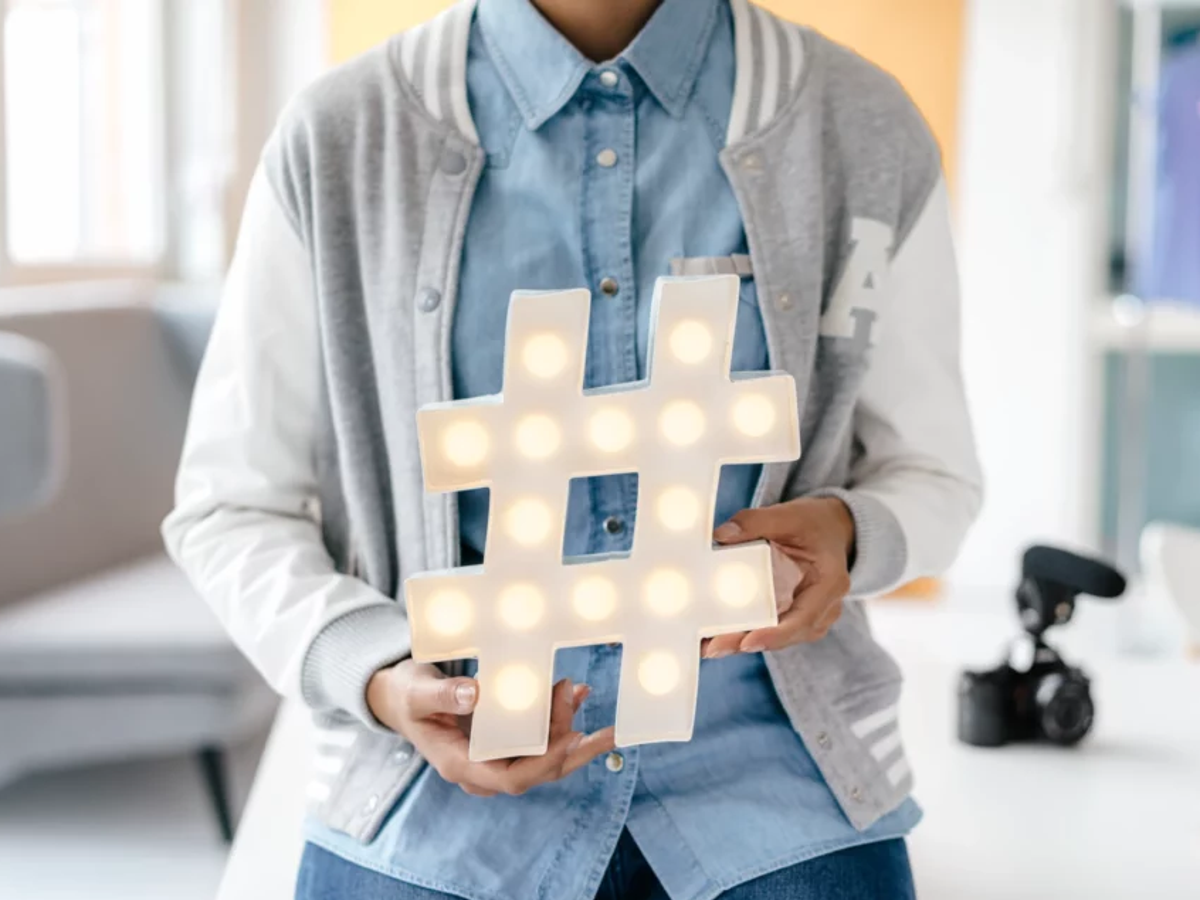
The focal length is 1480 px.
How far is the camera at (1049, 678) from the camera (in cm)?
144.0
